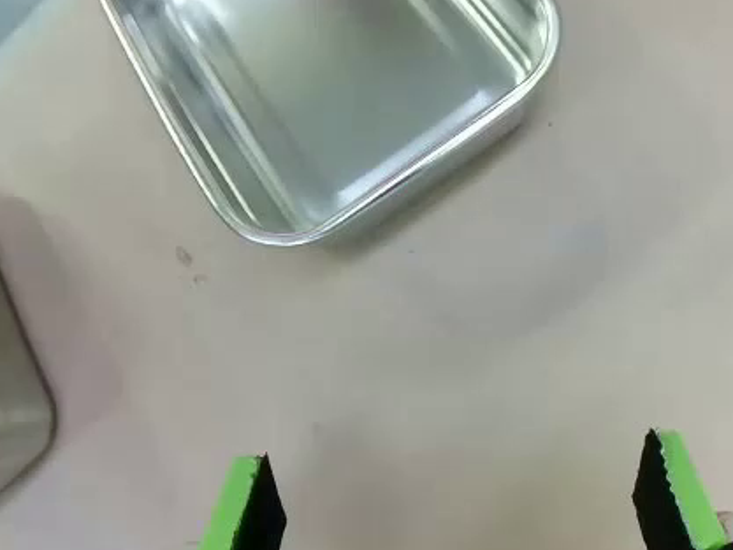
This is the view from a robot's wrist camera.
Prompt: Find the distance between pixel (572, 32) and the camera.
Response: Pixel (572, 32) sits about 236 millimeters away.

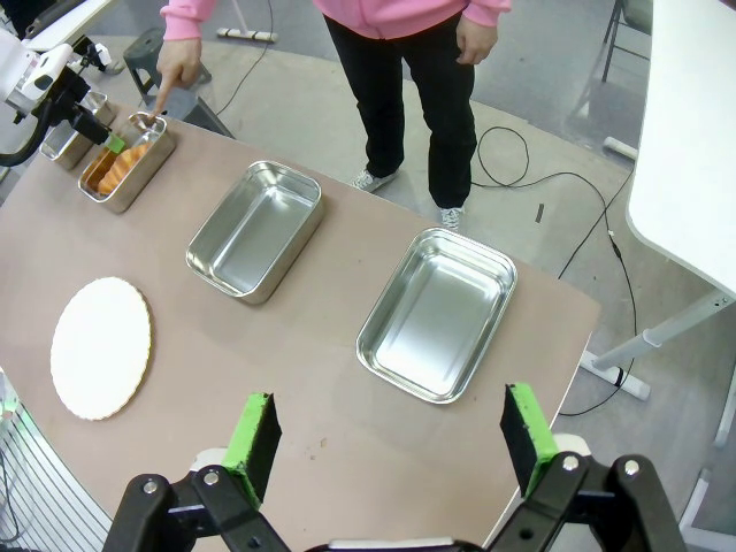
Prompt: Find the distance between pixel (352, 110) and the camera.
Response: Pixel (352, 110) sits about 1858 millimeters away.

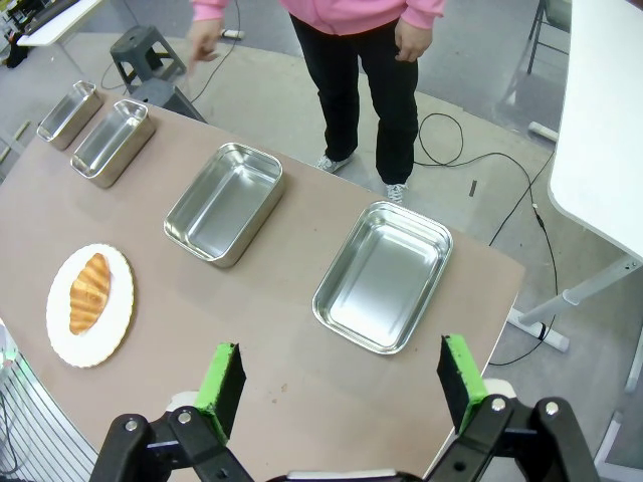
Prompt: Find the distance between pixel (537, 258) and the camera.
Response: Pixel (537, 258) sits about 1355 millimeters away.

